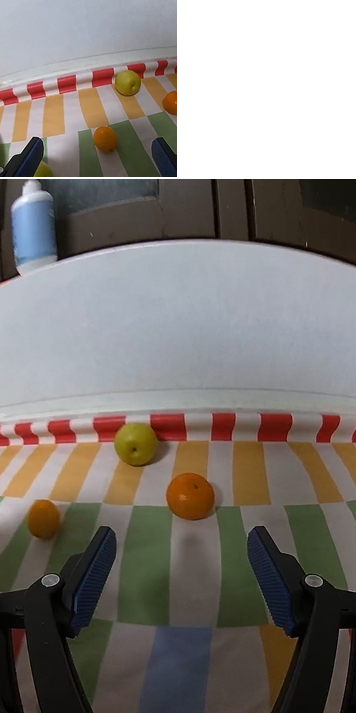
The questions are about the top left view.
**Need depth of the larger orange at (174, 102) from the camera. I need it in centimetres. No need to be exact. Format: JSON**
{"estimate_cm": 24}

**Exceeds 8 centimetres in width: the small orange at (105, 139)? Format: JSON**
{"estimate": false}

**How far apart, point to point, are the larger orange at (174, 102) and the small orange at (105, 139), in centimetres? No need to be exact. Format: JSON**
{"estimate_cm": 13}

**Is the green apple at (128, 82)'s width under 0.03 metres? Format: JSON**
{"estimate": false}

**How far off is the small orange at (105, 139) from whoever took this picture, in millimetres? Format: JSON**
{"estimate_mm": 197}

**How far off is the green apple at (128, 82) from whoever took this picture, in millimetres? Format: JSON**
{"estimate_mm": 277}

